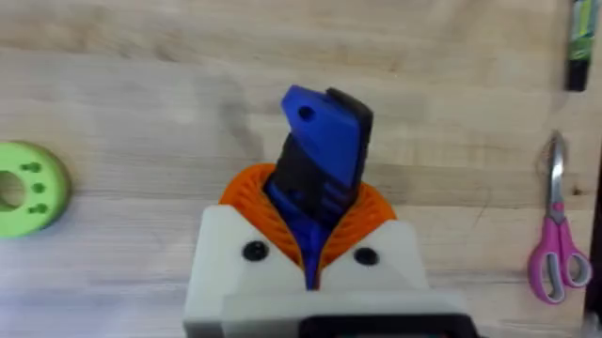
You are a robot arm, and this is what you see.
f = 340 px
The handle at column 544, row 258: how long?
8.5cm
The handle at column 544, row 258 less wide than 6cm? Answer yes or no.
yes
